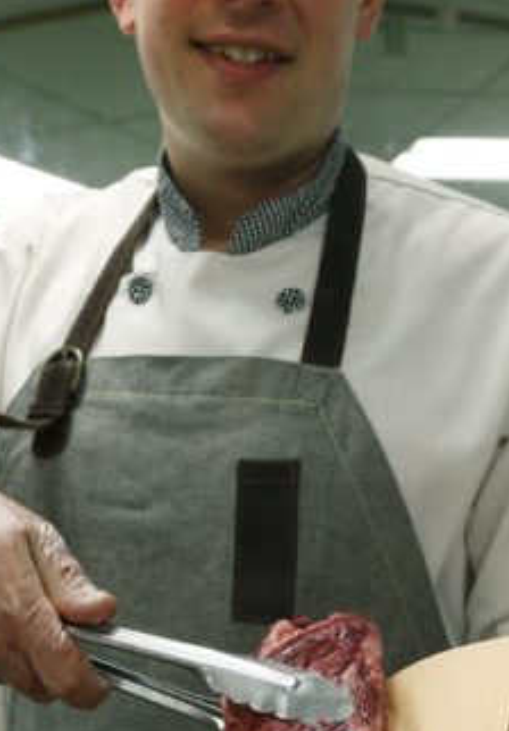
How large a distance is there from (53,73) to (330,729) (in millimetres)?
2952

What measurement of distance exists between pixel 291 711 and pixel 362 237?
654 mm

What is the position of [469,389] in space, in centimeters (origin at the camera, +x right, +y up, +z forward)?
(23, -3, 124)

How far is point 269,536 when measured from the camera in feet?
3.85

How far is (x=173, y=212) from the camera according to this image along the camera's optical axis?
55.7 inches

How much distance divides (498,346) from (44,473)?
0.53 m

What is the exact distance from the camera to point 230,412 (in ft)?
4.00

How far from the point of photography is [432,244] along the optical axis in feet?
4.42

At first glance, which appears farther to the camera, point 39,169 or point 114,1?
point 39,169

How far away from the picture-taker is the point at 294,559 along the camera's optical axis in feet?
3.84

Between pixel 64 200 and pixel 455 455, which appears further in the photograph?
pixel 64 200

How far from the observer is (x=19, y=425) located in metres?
1.24

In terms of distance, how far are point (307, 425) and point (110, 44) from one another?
105 inches

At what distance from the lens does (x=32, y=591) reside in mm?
952

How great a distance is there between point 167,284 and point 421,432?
358 millimetres

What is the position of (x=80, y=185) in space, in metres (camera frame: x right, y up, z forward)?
(-0.54, 0.56, 3.63)

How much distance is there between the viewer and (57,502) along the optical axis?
1286 mm

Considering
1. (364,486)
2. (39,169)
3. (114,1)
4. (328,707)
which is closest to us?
(328,707)

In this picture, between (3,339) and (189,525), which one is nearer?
(189,525)

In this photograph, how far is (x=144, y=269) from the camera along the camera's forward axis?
4.62 feet

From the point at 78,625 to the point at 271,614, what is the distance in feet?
0.88

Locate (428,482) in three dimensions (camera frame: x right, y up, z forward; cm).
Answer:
(19, -13, 121)

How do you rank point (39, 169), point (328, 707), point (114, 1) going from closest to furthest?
point (328, 707) < point (114, 1) < point (39, 169)
